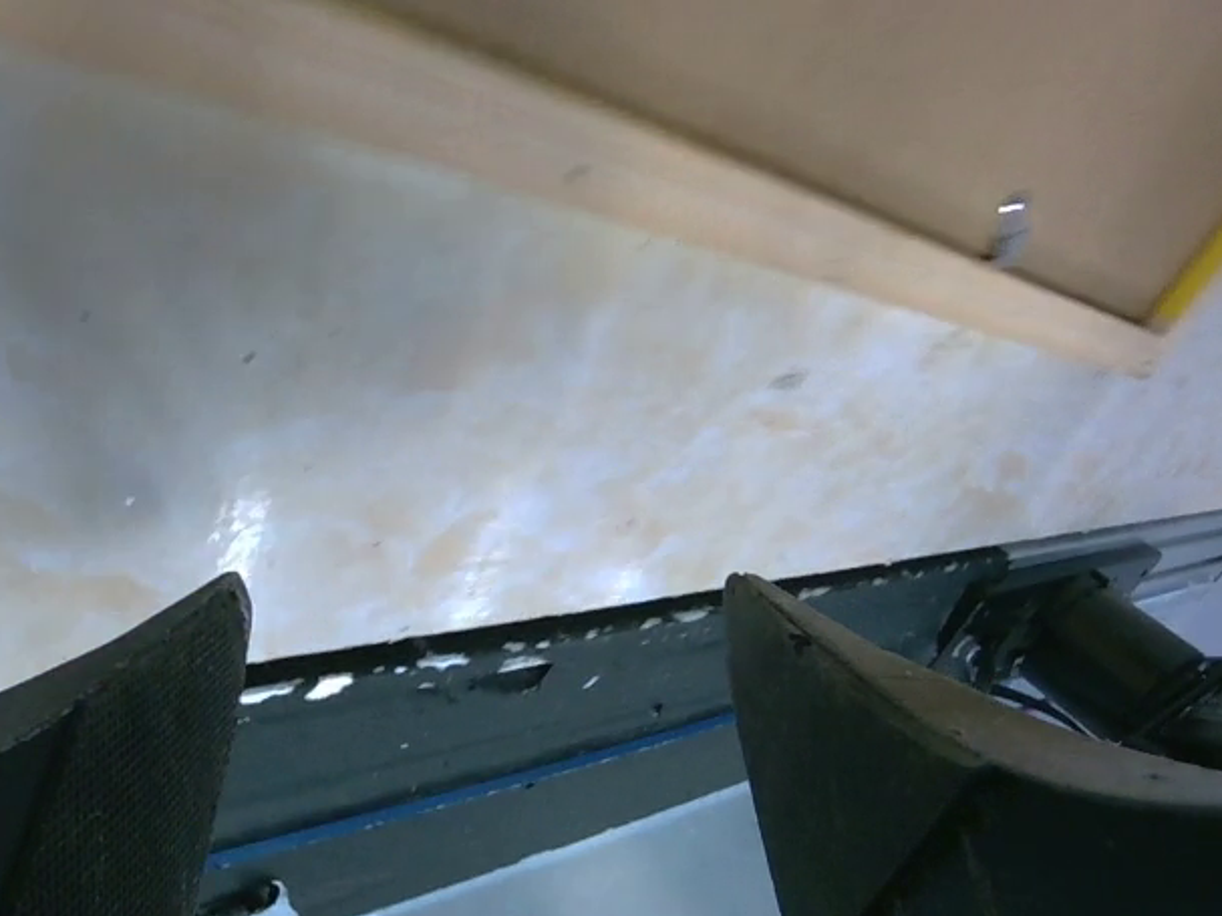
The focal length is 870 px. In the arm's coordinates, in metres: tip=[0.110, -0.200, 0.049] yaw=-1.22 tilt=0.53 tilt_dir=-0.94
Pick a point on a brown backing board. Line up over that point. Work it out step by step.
Brown backing board: at (927, 105)
Going straight down, the gripper lands at: (381, 453)
Gap right in the image ≈ 0.134 m
Gap up in the image ≈ 0.050 m
Image right, in the arm's axes = (cos(yaw), sin(yaw)) = (cos(-1.22), sin(-1.22)) = (0.344, -0.939)
Image up, in the arm's axes = (-sin(yaw), cos(yaw)) = (0.939, 0.344)
Move = gap right · image right + gap up · image up = 0.134 · (0.344, -0.939) + 0.050 · (0.939, 0.344) = (0.093, -0.109) m
Goal = tip + move = (0.110, -0.200) + (0.093, -0.109) = (0.203, -0.309) m
Length of the move = √(0.093² + (-0.109)²) = 0.143 m
Lined up before moving (within 0.02 m)? 0.143 ≥ 0.02, so no
